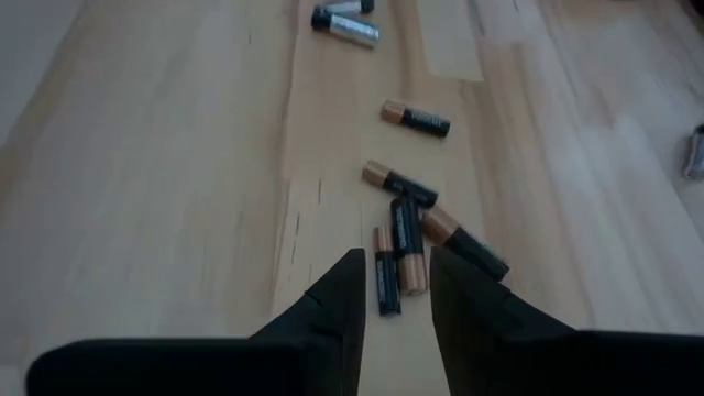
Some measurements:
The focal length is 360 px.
- whats the distance to the black-and-copper battery at (387, 273) from the gripper fingers
- It measures 0.060 m.
